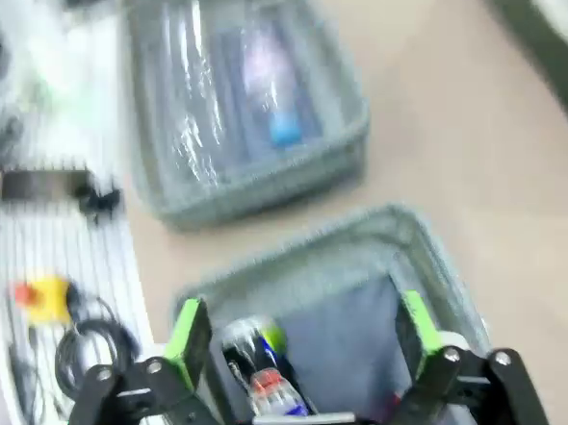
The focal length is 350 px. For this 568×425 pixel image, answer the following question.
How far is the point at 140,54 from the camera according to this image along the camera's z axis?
392 mm

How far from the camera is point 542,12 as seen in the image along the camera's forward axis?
13.65 inches

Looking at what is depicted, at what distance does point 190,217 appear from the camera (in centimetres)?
30.0

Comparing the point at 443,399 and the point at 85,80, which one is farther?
the point at 85,80

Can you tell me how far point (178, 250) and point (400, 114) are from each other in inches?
11.58

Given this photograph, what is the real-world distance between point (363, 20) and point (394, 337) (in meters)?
0.419

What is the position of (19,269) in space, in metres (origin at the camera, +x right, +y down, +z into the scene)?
(-0.507, 0.109, 0.527)

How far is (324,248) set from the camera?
311 millimetres

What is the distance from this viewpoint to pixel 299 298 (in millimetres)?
317

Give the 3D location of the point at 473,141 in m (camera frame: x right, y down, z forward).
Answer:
(0.220, -0.083, 0.360)

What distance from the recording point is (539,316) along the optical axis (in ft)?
0.926

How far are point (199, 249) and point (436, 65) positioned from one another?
1.225 feet

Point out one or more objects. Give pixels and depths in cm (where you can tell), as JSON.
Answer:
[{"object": "basket", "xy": [409, 238], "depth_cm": 29.5}, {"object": "black can", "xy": [259, 353]}]

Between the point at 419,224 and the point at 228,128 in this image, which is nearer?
the point at 419,224

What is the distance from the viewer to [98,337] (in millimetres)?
457

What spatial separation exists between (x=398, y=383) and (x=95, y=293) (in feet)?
1.527

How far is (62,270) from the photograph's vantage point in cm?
52.0

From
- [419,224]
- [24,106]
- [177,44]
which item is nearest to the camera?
[419,224]
